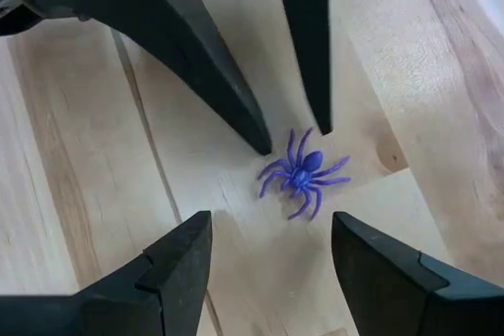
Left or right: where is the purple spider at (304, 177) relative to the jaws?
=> I'd say right.
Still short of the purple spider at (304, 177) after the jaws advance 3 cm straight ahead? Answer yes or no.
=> no
